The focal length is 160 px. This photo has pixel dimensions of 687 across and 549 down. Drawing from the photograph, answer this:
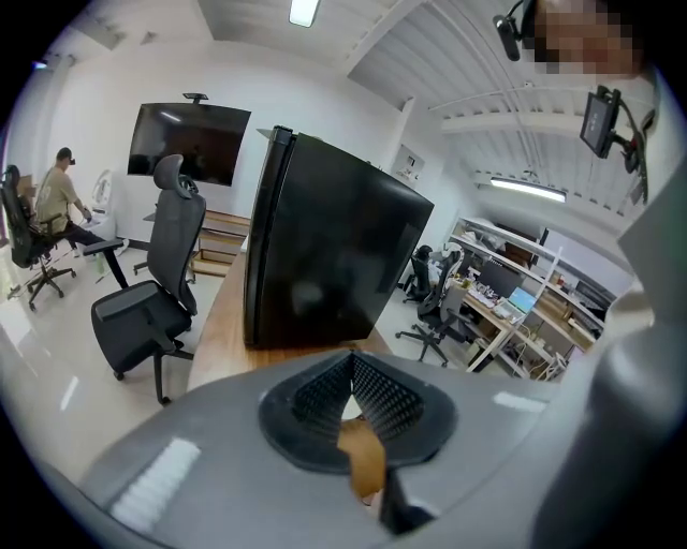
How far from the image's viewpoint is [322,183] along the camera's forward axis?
246 mm

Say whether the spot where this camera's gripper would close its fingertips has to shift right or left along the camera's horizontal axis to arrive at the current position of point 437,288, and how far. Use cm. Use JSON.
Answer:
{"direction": "right", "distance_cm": 88.6}

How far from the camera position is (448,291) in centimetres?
141.0

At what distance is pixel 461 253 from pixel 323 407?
1.672 meters

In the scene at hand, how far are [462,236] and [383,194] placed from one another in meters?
3.368

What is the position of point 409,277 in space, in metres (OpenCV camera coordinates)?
(1.216, 0.098, 2.988)

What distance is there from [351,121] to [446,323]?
7.973ft

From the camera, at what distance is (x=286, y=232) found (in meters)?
0.263

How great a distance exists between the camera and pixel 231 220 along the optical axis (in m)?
1.463

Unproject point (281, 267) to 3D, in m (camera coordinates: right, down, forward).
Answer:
(-0.121, -0.009, 0.292)

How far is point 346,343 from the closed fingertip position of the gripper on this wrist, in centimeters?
43.7

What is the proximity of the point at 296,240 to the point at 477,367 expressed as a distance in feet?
7.785

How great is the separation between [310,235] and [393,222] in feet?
0.588

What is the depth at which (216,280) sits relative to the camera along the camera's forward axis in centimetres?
147.5

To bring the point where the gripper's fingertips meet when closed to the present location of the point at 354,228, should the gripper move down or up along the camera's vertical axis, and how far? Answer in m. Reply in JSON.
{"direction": "up", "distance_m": 0.138}

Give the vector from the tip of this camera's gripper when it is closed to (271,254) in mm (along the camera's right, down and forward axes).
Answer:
(-141, -84, 162)

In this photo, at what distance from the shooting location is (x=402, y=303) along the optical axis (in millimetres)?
2570

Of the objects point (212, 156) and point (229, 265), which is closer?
point (212, 156)

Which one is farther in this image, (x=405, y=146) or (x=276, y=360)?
(x=405, y=146)

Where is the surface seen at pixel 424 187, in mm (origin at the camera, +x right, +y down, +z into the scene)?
(1156, -1257, 2096)

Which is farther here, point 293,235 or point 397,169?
point 397,169

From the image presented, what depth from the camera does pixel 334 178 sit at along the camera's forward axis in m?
0.248

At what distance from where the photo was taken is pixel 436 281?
2.181m

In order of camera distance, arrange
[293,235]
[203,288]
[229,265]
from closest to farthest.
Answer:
1. [293,235]
2. [203,288]
3. [229,265]

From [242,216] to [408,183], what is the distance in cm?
213.7

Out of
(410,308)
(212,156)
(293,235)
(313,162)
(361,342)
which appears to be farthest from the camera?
(410,308)

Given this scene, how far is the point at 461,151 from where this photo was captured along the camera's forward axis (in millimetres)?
2140
